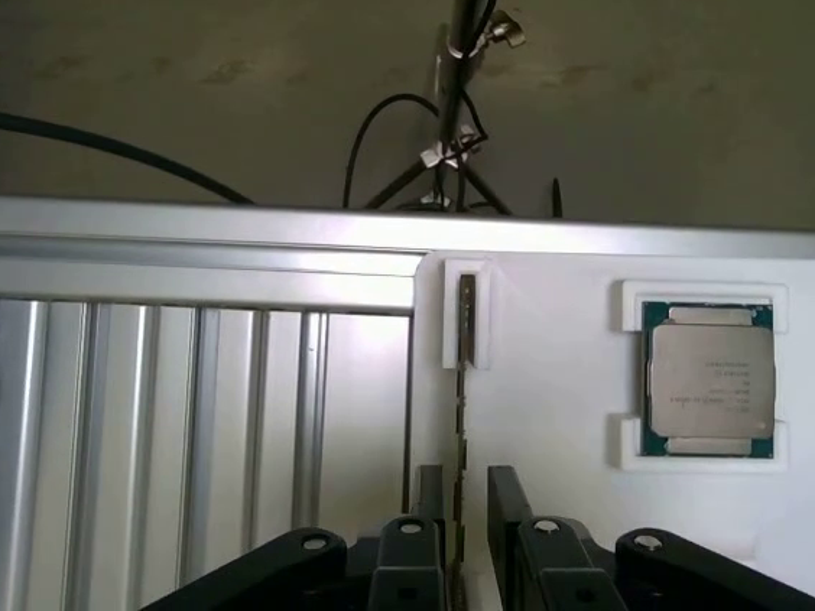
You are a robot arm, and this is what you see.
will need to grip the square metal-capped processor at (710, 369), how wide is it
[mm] 44
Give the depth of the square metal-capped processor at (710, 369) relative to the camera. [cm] 18.9
